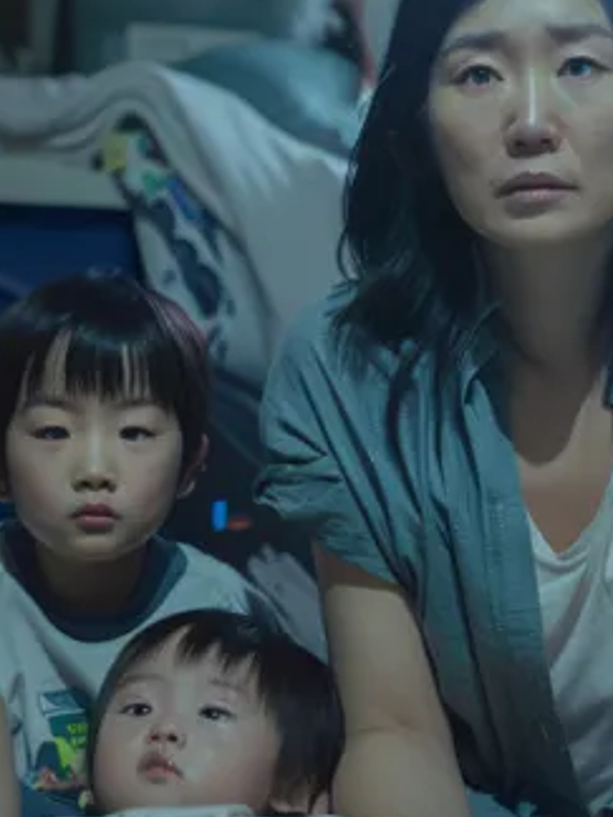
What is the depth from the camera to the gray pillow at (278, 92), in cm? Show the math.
Edge pixels: (184, 60), (350, 157)
True size across the view ~ 29.1 cm
Size in the image = sqrt((350 - 184)**2 + (157 - 60)**2) = 192 px
Focal length ~ 1680 px
Depth = focal length * true size / size in the image = 1680 * 29.1 / 192 = 254.6 cm
